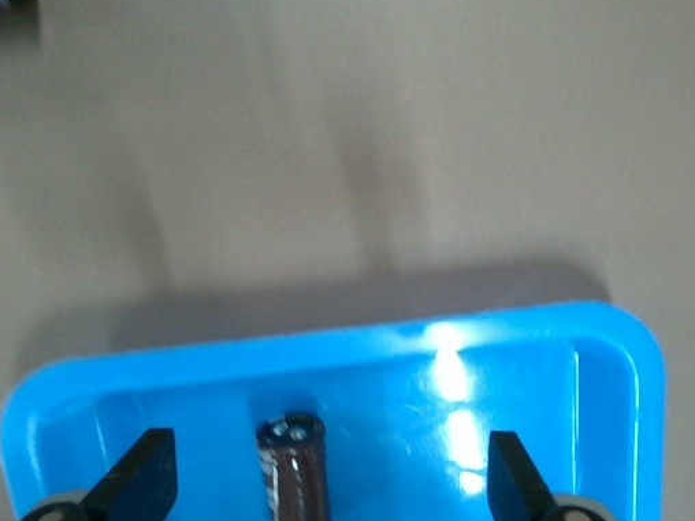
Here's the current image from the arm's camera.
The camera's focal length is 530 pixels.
Question: At what distance from the camera does the spot at pixel x=296, y=423 appear?
Answer: 23.0 cm

Question: The spot at pixel x=43, y=268 — depth?
Answer: 22.3 cm

Question: the depth at the spot at pixel x=223, y=431?
Answer: 23.9 cm

Question: What's the distance to the spot at pixel x=608, y=410 from the camera position?
Answer: 22.4 cm

